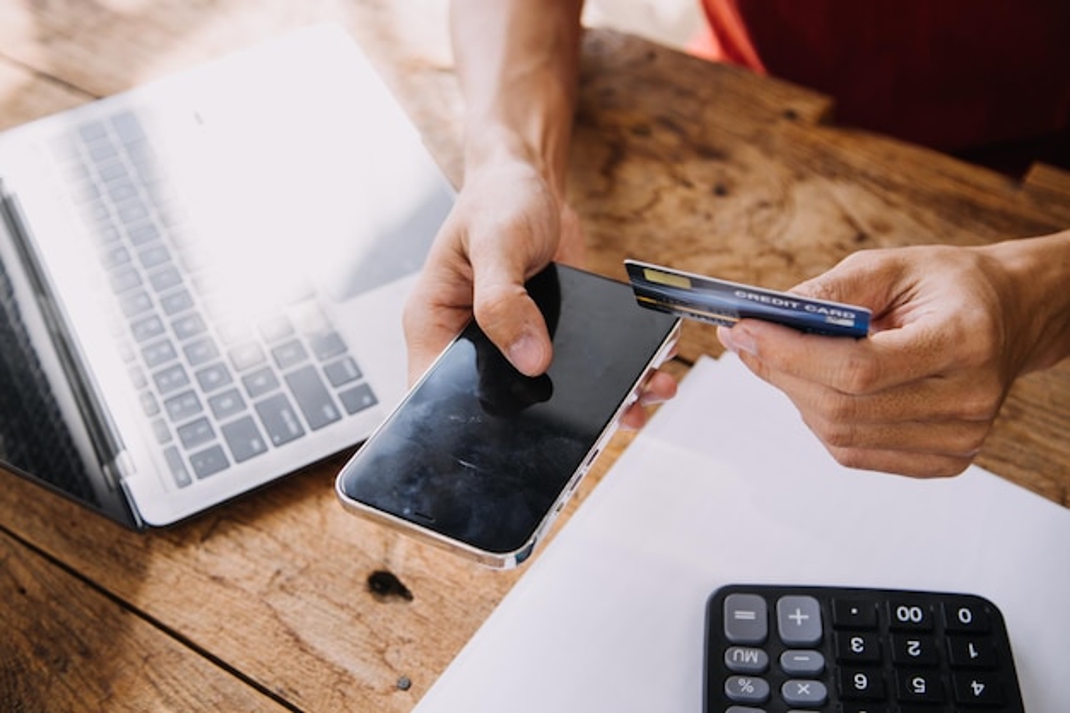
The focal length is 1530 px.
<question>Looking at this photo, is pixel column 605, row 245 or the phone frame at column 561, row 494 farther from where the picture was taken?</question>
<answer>Pixel column 605, row 245.</answer>
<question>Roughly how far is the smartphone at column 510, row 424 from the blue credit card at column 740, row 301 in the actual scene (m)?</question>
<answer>0.106 metres.</answer>
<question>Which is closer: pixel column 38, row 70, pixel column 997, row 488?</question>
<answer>Pixel column 997, row 488.</answer>
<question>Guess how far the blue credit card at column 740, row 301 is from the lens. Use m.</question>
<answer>0.534 metres.</answer>
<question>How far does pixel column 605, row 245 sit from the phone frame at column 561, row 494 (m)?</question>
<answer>0.182 metres.</answer>
